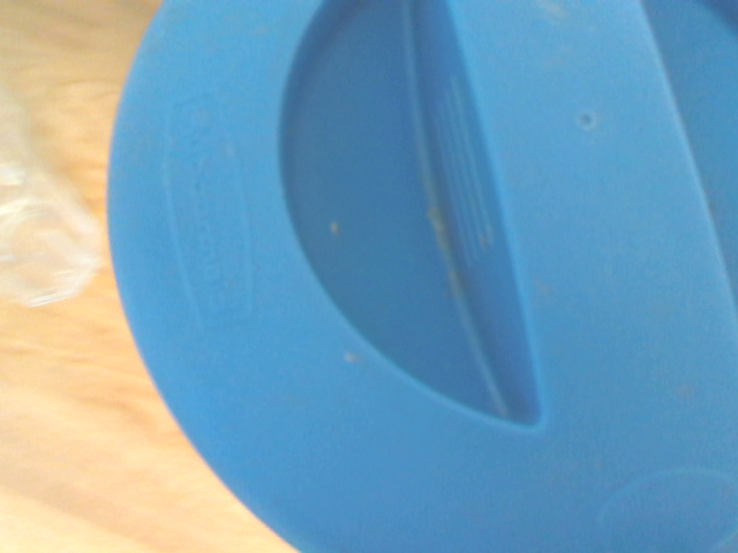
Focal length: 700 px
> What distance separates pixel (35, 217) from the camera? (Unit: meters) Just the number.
0.400
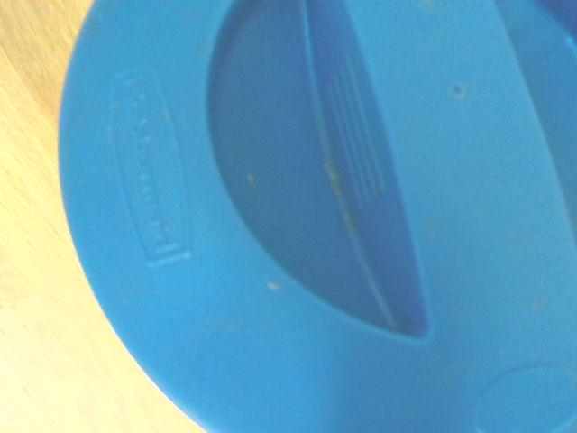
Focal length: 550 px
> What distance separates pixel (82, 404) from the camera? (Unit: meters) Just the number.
0.397
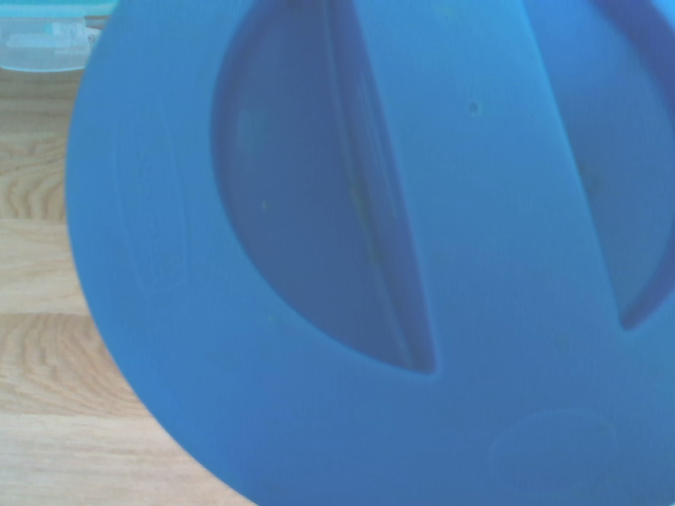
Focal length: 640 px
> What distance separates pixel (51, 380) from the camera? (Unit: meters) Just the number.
0.328
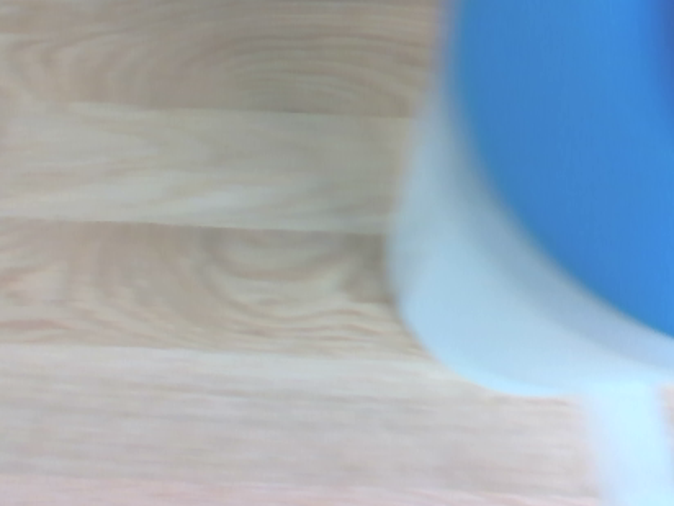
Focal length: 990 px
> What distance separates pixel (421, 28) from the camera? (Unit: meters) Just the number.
0.426
